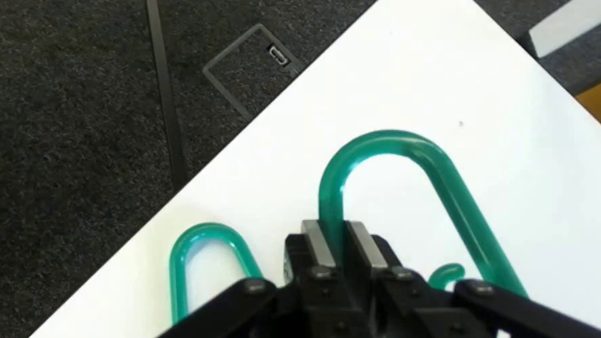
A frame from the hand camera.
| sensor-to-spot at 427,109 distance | 0.342 meters |
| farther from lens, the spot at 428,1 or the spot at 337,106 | the spot at 428,1 |
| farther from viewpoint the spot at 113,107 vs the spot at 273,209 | the spot at 113,107 |
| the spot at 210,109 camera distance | 1.094 meters |
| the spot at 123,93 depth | 1.033 meters |
